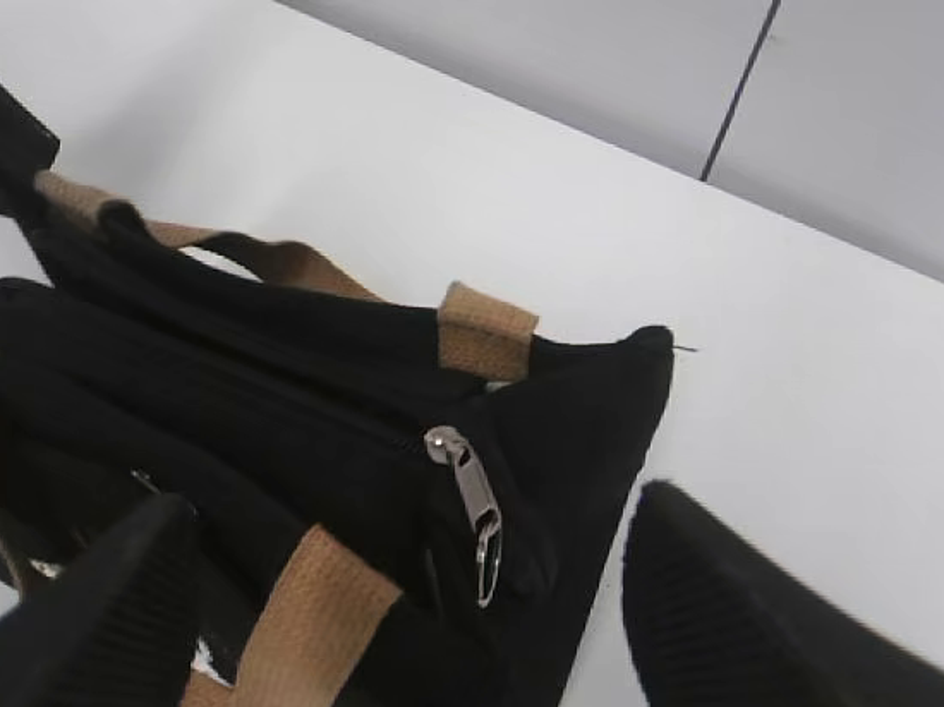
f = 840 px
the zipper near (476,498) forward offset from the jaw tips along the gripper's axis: 0.071m
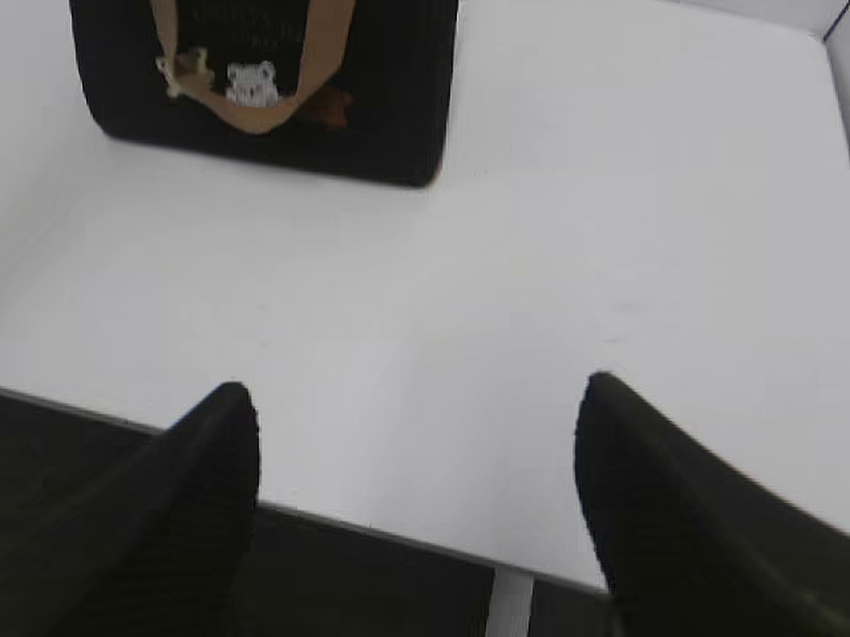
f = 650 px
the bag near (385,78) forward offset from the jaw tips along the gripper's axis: 0.314m
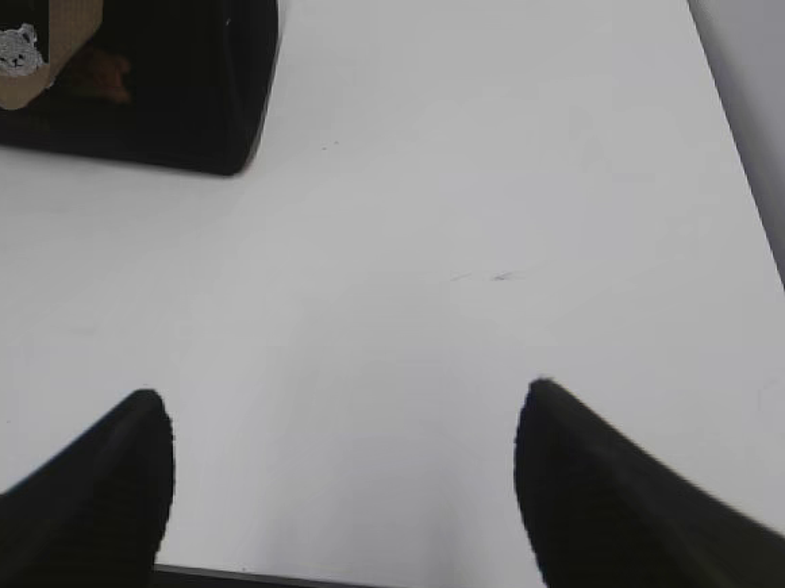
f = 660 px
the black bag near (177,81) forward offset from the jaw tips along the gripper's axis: 0.274m
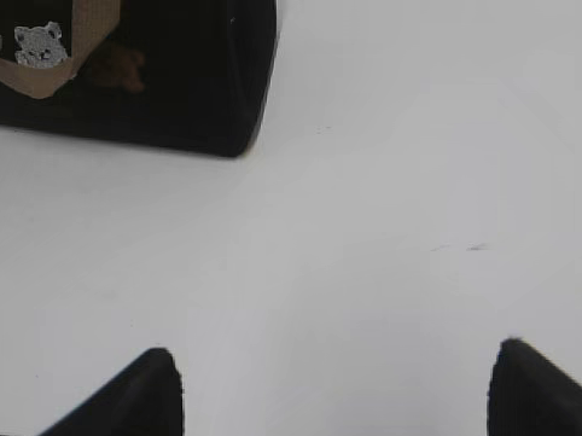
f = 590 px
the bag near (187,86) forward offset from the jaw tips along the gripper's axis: 0.280m
